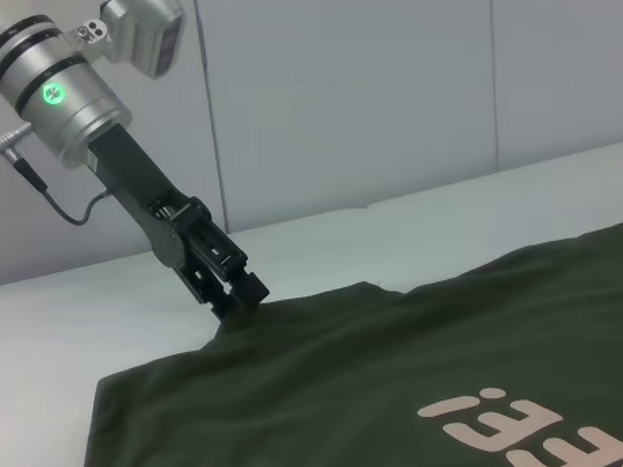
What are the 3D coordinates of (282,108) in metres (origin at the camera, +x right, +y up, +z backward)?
(-0.033, 0.140, -0.922)

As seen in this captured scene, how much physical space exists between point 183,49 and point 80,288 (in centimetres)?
28.1

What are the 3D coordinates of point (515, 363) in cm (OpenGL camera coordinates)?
(11.9, -7.6, -48.0)

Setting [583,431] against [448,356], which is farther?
[448,356]

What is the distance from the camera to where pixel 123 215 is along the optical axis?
859mm

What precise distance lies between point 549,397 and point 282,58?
57.7cm

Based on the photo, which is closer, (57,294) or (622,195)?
(57,294)

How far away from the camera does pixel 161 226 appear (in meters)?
0.550

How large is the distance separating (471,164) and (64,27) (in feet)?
1.718

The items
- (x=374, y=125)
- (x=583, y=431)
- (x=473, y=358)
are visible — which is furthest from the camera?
(x=374, y=125)

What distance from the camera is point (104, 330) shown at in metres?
0.625

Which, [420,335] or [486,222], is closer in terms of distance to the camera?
[420,335]

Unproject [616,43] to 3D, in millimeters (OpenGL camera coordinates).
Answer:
(412, 256, -1124)

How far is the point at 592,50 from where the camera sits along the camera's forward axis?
1109mm

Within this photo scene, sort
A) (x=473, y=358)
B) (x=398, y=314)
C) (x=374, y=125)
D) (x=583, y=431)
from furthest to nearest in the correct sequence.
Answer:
(x=374, y=125)
(x=398, y=314)
(x=473, y=358)
(x=583, y=431)

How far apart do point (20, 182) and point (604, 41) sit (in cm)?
77.2

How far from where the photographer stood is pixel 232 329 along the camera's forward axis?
0.568m

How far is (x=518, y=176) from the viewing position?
1.017m

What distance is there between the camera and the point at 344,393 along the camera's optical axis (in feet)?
1.515

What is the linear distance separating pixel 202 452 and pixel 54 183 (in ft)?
1.597

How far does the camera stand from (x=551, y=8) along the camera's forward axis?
1.068 metres

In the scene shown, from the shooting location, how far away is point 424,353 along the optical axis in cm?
50.4

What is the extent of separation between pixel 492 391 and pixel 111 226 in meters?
0.519
